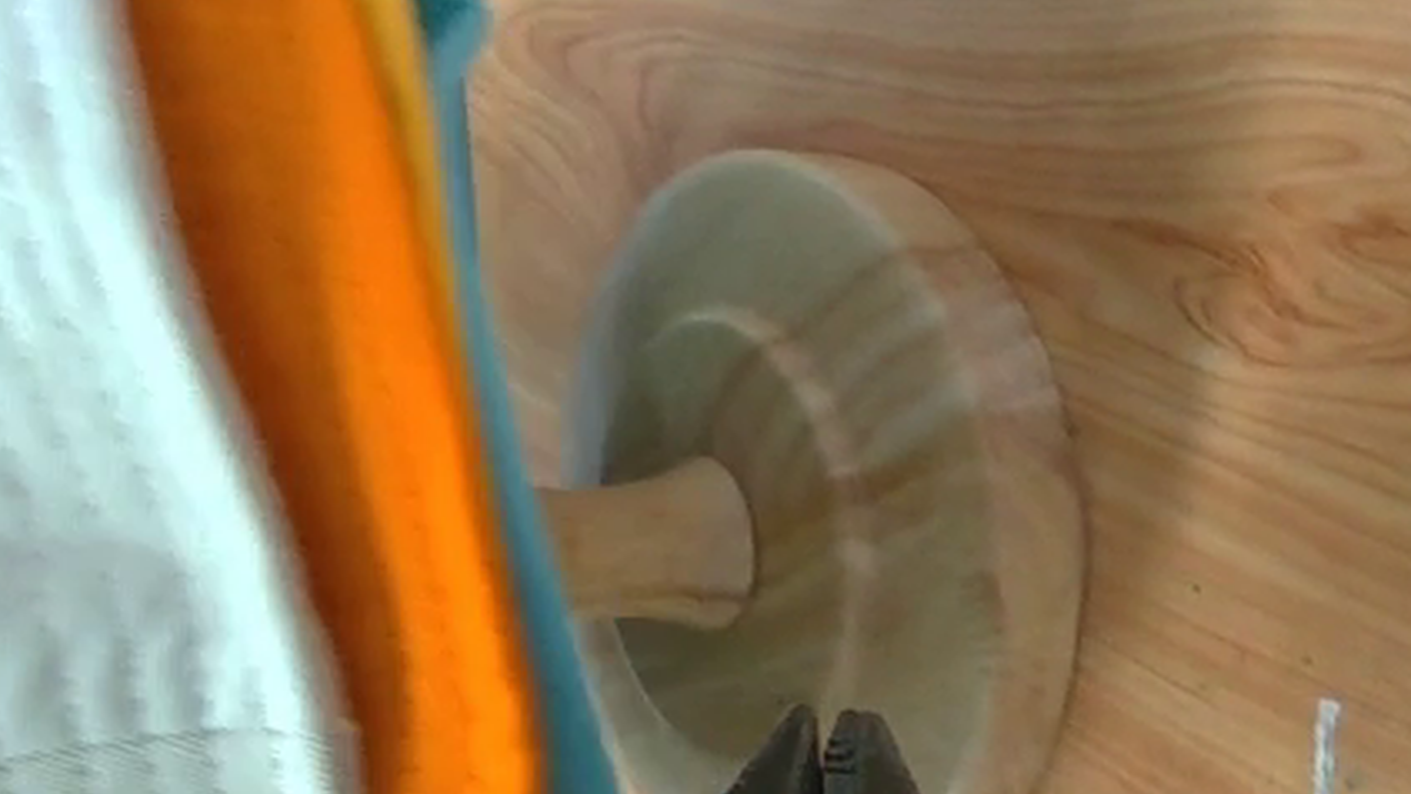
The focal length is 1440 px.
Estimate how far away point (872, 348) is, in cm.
25.1
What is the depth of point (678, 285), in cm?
28.2
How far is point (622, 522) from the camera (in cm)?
26.5
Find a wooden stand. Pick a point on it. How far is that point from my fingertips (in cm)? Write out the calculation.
Where the fingertips would meet: at (836, 751), depth ≈ 14.9 cm
Wooden stand: at (815, 518), depth ≈ 26.1 cm
Forward = object depth − fingertip depth = 26.1 − 14.9 = 11.2 cm
Right of the fingertips ≈ -0.8 cm
Down from the fingertips ≈ -2.7 cm
Straight-line distance = √(forward² + right² + down²) = √(11.2² + (-0.8)² + (-2.7)²) = 11.5 cm
